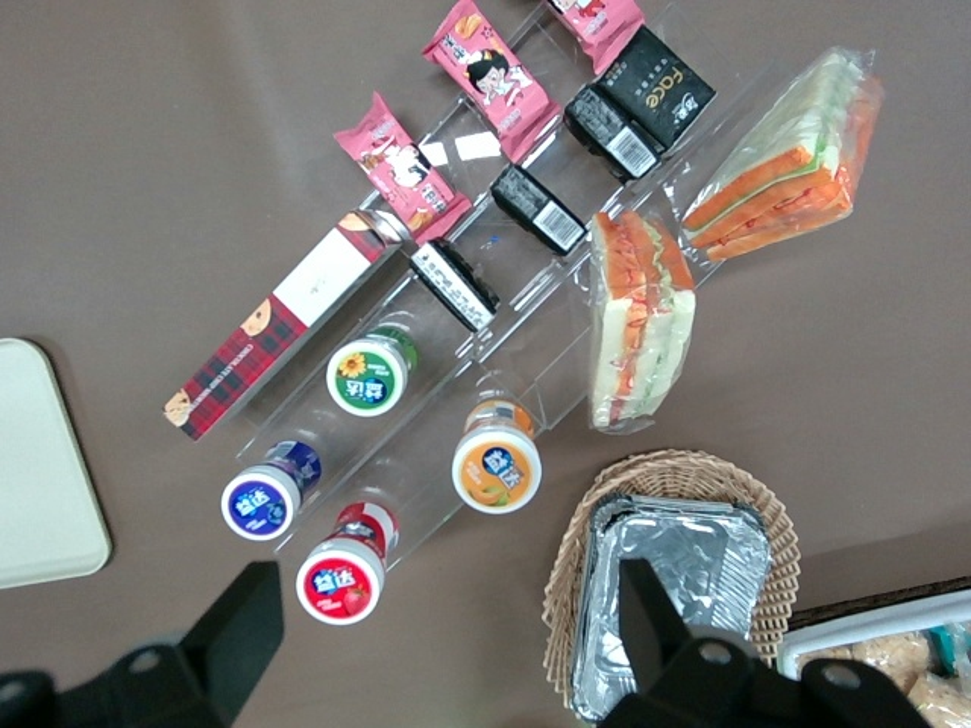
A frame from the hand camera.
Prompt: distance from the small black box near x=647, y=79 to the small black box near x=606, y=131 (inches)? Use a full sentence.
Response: The Euclidean distance from the small black box near x=647, y=79 to the small black box near x=606, y=131 measures 2.2 inches.

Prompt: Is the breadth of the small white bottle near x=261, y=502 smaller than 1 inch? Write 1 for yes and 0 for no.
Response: 0

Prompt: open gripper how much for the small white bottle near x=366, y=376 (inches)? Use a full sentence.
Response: The small white bottle near x=366, y=376 has a width of 2.1 inches.

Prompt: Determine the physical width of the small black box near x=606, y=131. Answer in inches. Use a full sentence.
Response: Side to side, the width of the small black box near x=606, y=131 is about 1.2 inches.

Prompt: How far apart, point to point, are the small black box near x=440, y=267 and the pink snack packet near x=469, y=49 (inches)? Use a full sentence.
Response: The direct distance between the small black box near x=440, y=267 and the pink snack packet near x=469, y=49 works out to 7.4 inches.

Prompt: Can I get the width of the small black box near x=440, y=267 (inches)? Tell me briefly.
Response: The small black box near x=440, y=267 measures 1.3 inches across.

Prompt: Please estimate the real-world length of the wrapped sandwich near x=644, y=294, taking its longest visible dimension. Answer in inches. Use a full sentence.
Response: In the real world, the longest dimension of the wrapped sandwich near x=644, y=294 is about 5.8 inches.

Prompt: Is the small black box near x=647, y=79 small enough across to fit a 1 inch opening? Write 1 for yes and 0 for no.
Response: 0

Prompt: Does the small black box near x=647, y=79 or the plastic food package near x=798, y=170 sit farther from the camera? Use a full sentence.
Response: Seen from the camera, of the small black box near x=647, y=79 and the plastic food package near x=798, y=170 the further one is the small black box.

